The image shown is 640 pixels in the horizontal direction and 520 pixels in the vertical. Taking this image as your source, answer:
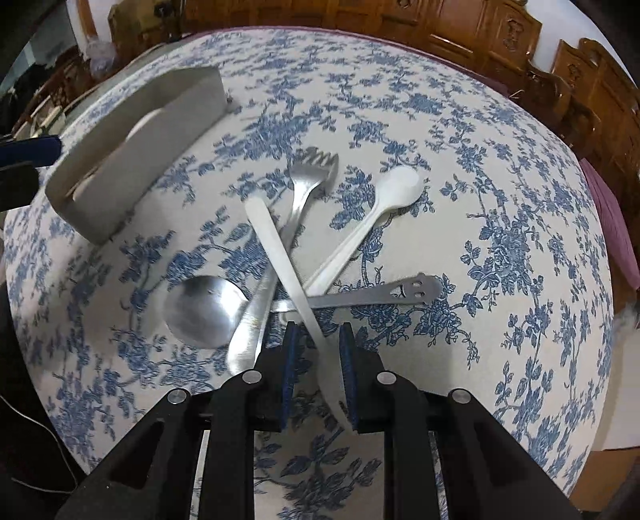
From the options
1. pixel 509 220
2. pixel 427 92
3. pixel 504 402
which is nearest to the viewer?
pixel 504 402

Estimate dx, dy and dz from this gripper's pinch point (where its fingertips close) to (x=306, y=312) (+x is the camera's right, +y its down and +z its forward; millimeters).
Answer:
(-8, -13, 4)

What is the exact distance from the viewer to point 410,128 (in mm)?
210

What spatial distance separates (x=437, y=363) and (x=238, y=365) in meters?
0.114

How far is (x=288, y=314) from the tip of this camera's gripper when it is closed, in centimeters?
2.2

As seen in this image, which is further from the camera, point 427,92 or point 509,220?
point 427,92

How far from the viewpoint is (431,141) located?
20.4 cm

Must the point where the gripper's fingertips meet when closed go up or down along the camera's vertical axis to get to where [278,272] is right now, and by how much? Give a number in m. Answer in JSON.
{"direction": "up", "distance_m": 0.035}

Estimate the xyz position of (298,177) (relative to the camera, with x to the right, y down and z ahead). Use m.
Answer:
(-0.014, -0.063, 0.159)

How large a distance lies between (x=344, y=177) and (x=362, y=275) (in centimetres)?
8.0

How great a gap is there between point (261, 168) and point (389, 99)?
186 millimetres

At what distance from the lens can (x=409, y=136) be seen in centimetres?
20.5

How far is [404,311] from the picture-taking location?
13.9cm

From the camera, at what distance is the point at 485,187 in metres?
0.183

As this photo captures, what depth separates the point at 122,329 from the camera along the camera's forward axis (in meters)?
0.128

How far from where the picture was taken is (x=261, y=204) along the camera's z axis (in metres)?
0.149

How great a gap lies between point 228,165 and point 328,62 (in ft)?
0.889

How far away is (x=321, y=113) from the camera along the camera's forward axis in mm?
213

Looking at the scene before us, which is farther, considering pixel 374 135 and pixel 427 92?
pixel 427 92

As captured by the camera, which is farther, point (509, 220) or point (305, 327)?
point (509, 220)

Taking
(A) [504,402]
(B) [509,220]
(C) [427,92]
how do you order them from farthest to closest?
(C) [427,92], (B) [509,220], (A) [504,402]

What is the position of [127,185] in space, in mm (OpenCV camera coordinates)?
(-158, -70, 149)

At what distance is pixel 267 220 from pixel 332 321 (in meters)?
0.071

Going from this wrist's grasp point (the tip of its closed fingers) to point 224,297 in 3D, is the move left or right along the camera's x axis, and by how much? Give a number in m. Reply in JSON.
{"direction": "left", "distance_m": 0.056}

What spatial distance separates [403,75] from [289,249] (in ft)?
1.132

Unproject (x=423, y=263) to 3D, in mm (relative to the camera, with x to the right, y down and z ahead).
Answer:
(69, -5, 152)

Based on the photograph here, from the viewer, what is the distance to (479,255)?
15.6 cm
